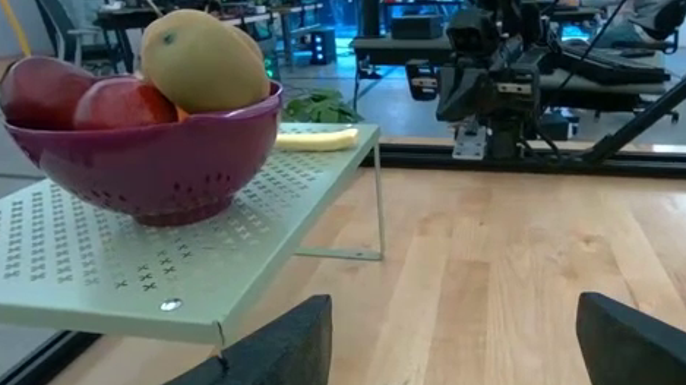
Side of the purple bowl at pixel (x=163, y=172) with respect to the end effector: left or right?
left
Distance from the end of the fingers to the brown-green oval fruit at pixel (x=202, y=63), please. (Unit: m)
around 0.190 m
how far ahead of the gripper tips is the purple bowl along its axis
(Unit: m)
around 0.135 m
